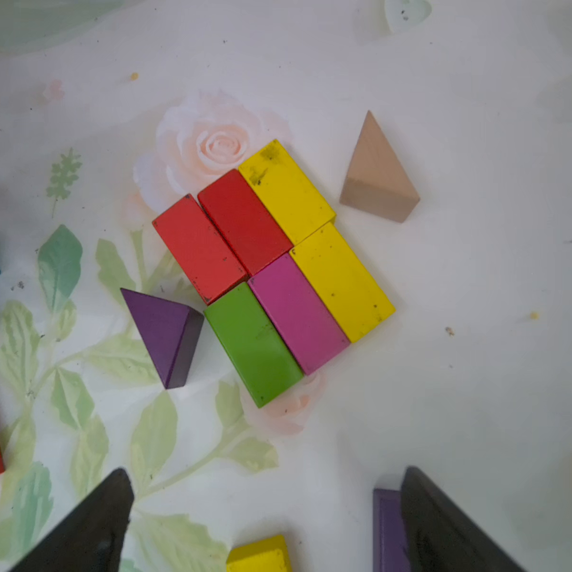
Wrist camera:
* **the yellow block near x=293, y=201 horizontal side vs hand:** right
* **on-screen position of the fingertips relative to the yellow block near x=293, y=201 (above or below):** below
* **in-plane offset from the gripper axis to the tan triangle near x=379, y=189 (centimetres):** 6.1 to the right; 5.9 up
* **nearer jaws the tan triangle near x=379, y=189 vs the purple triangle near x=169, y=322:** purple triangle
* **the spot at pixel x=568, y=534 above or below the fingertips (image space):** below
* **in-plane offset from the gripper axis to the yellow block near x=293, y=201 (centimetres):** 1.5 to the right; 5.1 up
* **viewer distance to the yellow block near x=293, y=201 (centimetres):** 18.8
